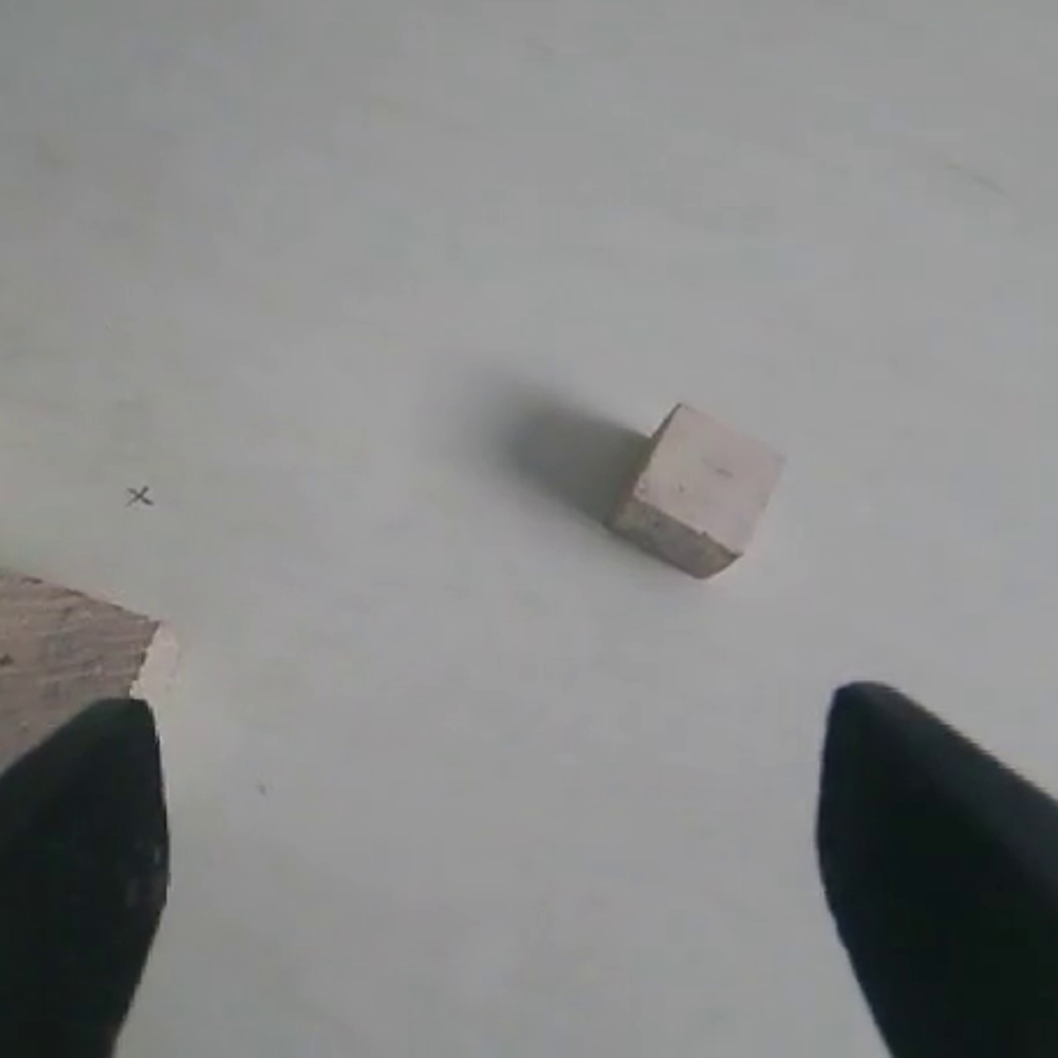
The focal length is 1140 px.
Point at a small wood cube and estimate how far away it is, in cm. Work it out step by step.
Pixel: (695, 503)
Endpoints: (665, 562), (731, 429)
Size in the image = √((731 - 665)² + (562 - 429)²) = 148 px
Actual size ≈ 5.1 cm
Depth = focal length · actual size / size in the image = 1140 · 5.1 / 148 = 39.3 cm
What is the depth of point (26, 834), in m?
0.089
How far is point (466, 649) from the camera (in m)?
0.382
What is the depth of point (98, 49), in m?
0.434
